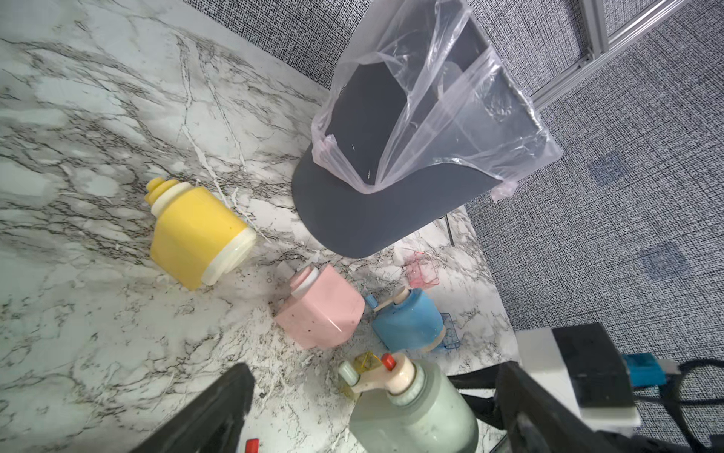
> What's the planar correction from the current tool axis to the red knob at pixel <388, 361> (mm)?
Shift 14 mm to the right and 79 mm down.
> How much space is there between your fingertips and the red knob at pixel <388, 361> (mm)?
About 103 mm straight-line.
